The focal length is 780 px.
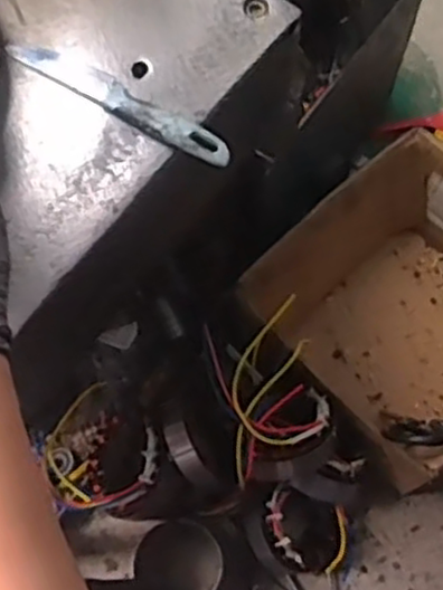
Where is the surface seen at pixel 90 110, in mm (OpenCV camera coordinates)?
(-92, -130, 556)

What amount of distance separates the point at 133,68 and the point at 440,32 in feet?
2.332

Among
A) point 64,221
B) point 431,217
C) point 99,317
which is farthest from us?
point 431,217

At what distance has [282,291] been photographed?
2.792ft

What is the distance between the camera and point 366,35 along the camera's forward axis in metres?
0.819

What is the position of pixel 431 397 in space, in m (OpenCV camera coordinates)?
(0.253, 0.123, 0.935)

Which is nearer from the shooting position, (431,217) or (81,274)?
(81,274)

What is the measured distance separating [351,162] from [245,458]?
17.04 inches

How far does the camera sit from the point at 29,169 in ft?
1.783

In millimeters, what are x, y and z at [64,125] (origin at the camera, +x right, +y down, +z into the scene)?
(-110, -118, 553)

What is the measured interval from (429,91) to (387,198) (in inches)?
10.56

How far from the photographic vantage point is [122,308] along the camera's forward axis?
0.865 metres

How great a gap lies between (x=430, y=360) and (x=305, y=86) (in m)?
0.378

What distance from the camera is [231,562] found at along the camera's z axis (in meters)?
0.866

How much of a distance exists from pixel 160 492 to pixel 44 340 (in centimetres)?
20.1

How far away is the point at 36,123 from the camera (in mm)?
554

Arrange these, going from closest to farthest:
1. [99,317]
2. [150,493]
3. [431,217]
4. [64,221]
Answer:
[64,221] → [150,493] → [99,317] → [431,217]

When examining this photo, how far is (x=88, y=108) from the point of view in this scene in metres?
0.556

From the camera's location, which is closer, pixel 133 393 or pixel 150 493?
pixel 150 493

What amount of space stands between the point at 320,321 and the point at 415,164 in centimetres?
21.8

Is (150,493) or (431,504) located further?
(431,504)

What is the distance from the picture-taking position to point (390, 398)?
3.054 ft

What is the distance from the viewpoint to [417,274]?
99.1 centimetres
